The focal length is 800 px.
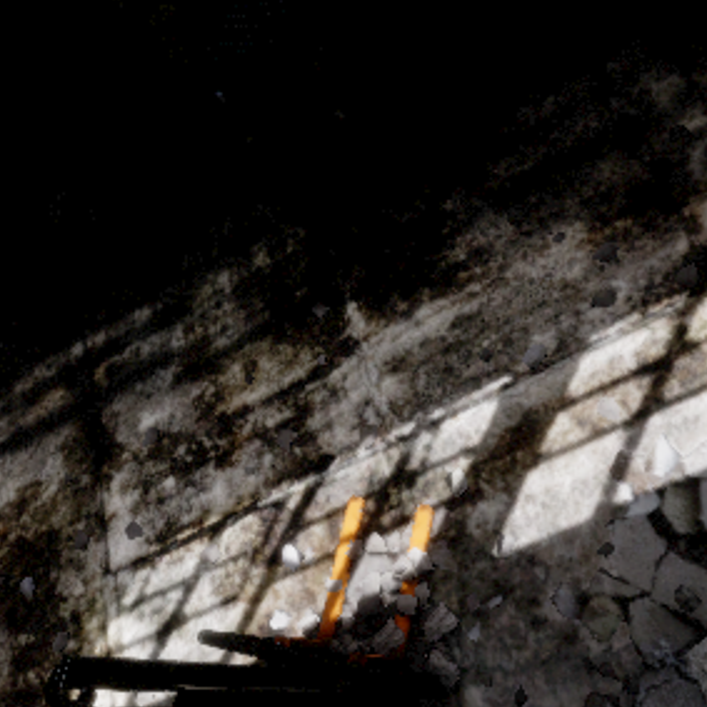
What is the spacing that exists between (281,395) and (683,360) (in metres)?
3.31

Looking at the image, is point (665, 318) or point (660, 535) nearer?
point (660, 535)

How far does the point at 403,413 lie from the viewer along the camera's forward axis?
6250 mm

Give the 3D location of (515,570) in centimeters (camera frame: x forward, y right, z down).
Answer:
(535, 113, 149)

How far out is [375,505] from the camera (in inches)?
239

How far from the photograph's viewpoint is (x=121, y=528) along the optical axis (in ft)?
23.8

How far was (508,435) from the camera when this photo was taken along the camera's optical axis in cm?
574

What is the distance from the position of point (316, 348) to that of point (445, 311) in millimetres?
1215

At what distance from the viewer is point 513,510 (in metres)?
5.51

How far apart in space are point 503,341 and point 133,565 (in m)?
3.69

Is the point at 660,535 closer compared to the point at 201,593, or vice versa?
the point at 660,535

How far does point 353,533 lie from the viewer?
6.03 meters

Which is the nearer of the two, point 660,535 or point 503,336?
point 660,535

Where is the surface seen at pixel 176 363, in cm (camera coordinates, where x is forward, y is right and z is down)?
(767, -161, 10)

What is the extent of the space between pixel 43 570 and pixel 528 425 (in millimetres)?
4650

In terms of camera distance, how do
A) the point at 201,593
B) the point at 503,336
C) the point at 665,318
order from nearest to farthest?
the point at 665,318
the point at 503,336
the point at 201,593

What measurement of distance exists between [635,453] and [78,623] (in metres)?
4.90

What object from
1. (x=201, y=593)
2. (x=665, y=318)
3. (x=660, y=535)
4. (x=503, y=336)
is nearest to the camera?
(x=660, y=535)

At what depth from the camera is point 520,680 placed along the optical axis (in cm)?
507

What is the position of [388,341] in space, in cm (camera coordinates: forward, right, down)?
(658, 32, -10)

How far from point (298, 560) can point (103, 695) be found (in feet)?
6.66

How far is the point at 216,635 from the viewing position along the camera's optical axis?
506cm

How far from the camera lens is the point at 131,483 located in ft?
24.2
